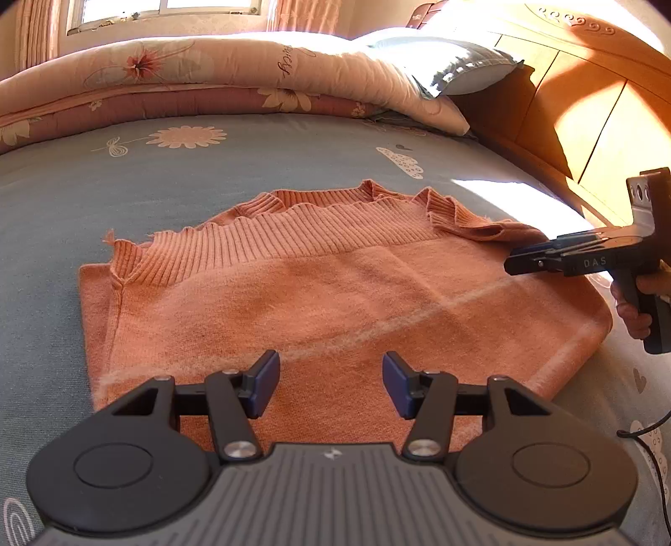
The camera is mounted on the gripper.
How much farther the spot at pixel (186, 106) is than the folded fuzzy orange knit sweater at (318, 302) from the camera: 34.8 cm.
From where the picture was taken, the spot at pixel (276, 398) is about 16.1 cm away.
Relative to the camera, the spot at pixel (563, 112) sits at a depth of 61.1 cm.
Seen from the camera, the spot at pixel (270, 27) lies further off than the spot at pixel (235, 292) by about 129.5 cm.
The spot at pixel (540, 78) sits 64.9 cm from the camera.
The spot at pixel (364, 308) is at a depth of 22.4 cm.
